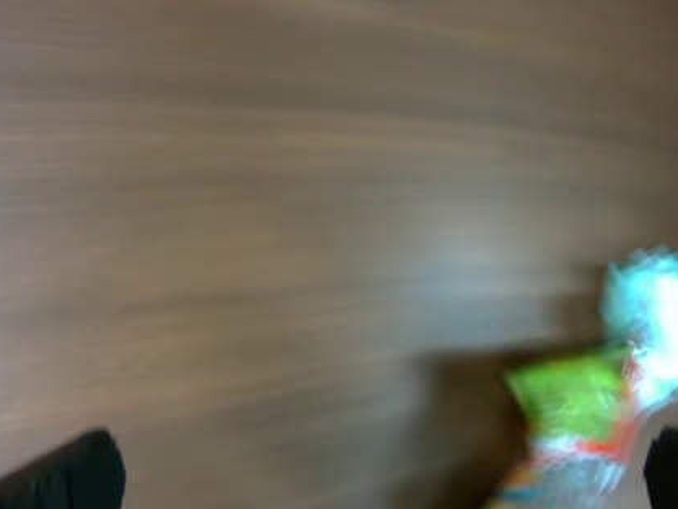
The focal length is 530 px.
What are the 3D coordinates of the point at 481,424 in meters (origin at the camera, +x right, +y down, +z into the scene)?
(0.096, 0.114, 0.344)

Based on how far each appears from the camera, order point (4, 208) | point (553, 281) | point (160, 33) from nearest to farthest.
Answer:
1. point (4, 208)
2. point (160, 33)
3. point (553, 281)

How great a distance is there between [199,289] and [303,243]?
60mm

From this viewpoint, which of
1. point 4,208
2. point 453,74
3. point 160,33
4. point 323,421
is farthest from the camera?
point 453,74

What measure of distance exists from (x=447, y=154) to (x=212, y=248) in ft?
0.519

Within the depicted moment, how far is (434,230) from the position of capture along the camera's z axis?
0.329 m

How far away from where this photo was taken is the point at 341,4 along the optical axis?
304 mm

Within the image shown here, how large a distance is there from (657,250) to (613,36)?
0.180m

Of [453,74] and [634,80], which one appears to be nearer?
[453,74]

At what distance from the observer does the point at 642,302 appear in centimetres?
38.0

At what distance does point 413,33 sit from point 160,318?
0.221 m

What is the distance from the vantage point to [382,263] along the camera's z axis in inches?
12.33

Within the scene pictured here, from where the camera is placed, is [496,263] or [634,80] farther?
[634,80]

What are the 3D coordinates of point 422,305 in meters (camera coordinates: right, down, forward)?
(0.052, 0.032, 0.325)

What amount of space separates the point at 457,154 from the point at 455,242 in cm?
5.7

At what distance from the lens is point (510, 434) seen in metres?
0.355

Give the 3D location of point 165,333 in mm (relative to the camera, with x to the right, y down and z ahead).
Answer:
(-83, 38, 262)

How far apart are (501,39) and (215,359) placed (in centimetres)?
27.6

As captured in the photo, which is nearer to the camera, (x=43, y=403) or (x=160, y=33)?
(x=43, y=403)

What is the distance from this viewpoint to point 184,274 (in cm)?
26.6

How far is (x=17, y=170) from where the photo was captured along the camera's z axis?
0.238 metres

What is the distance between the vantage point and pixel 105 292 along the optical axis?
0.251m

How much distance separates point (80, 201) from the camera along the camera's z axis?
0.248 meters
